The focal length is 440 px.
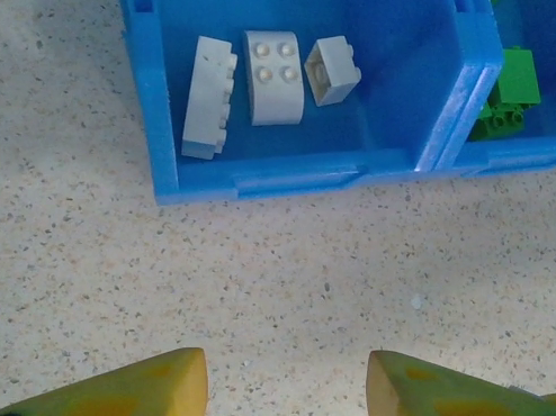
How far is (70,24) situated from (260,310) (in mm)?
215

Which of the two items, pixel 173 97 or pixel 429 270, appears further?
pixel 429 270

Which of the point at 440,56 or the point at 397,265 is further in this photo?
the point at 397,265

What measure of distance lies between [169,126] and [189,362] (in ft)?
0.41

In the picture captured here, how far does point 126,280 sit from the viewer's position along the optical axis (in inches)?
10.05

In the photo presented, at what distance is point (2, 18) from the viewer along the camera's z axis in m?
0.27

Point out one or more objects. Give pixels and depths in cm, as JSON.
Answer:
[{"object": "blue tray", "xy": [290, 174], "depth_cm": 23.1}]

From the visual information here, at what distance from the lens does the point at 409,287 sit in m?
0.29

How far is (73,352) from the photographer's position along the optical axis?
243 mm

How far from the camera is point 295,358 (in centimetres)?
26.8

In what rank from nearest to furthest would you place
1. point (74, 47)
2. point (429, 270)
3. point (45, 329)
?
1. point (45, 329)
2. point (74, 47)
3. point (429, 270)

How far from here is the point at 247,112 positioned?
0.29 m

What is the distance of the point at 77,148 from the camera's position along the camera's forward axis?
0.26 m

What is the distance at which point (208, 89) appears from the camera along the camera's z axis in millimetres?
248

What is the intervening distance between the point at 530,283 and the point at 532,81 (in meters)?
0.14

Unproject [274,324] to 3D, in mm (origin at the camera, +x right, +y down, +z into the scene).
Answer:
(-2, 72, 269)

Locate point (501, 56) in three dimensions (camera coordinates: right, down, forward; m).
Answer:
(0.103, -0.070, 0.200)

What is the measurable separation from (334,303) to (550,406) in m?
0.22
